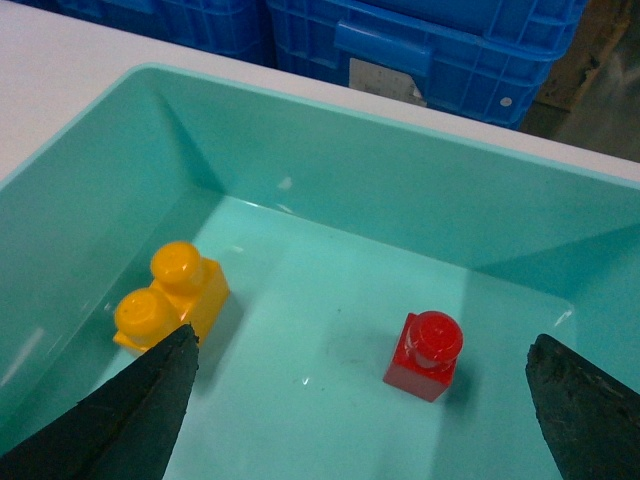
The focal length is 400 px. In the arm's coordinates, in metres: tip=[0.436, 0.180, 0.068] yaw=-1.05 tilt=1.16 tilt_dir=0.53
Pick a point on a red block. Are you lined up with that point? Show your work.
Red block: at (426, 356)
Going straight down, the gripper lands at: (340, 451)
Offset right in the picture ≈ 0.039 m
Offset up in the picture ≈ 0.033 m
Picture right, in the arm's axes = (cos(yaw), sin(yaw)) = (cos(-1.05), sin(-1.05)) = (0.498, -0.867)
Picture up, in the arm's axes = (-sin(yaw), cos(yaw)) = (0.867, 0.498)
Move = offset right × picture right + offset up × picture up = 0.039 × (0.498, -0.867) + 0.033 × (0.867, 0.498) = (0.048, -0.017) m
Goal = tip + move = (0.436, 0.180) + (0.048, -0.017) = (0.484, 0.163) m
Distance to move = √(0.048² + (-0.017)²) = 0.051 m
Lined up (within 0.02 m)? 0.051 ≥ 0.02, so no
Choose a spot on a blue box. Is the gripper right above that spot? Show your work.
Blue box: at (385, 48)
Going straight down, the gripper lands at: (340, 451)
Offset right in the picture ≈ 0.045 m
Offset up in the picture ≈ 0.362 m
Picture right, in the arm's axes = (cos(yaw), sin(yaw)) = (cos(-1.05), sin(-1.05)) = (0.498, -0.867)
Picture up, in the arm's axes = (-sin(yaw), cos(yaw)) = (0.867, 0.498)
Move = offset right × picture right + offset up × picture up = 0.045 × (0.498, -0.867) + 0.362 × (0.867, 0.498) = (0.336, 0.141) m
Goal = tip + move = (0.436, 0.180) + (0.336, 0.141) = (0.772, 0.321) m
Distance to move = √(0.336² + 0.141²) = 0.364 m
Lined up (within 0.02 m)? 0.364 ≥ 0.02, so no
